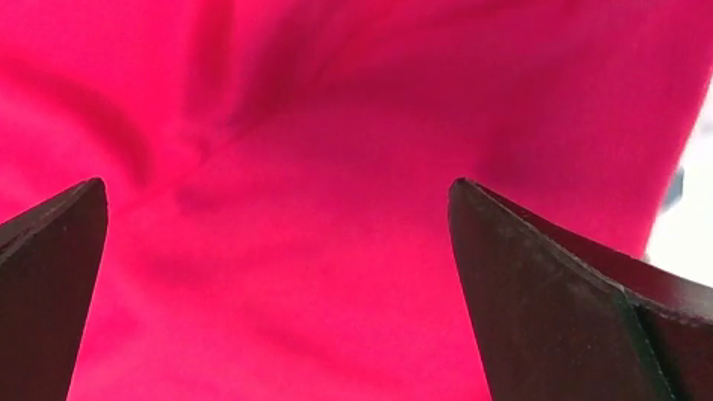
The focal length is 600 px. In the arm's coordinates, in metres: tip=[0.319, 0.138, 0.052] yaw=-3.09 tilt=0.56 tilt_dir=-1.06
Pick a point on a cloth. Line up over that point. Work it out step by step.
Cloth: at (278, 55)
Where the gripper would land: (306, 144)
Error right in the image ≈ -0.008 m
Error up in the image ≈ 0.028 m
Image right, in the arm's axes = (cos(yaw), sin(yaw)) = (cos(-3.09), sin(-3.09)) = (-0.999, -0.052)
Image up, in the arm's axes = (-sin(yaw), cos(yaw)) = (0.052, -0.999)
Move = error right × image right + error up × image up = -0.008 × (-0.999, -0.052) + 0.028 × (0.052, -0.999) = (0.009, -0.028) m
Target = tip + move = (0.319, 0.138) + (0.009, -0.028) = (0.328, 0.110) m
Length of the move = √(0.009² + (-0.028)²) = 0.029 m
Lined up to begin with (within 0.02 m)? 0.029 ≥ 0.02, so no
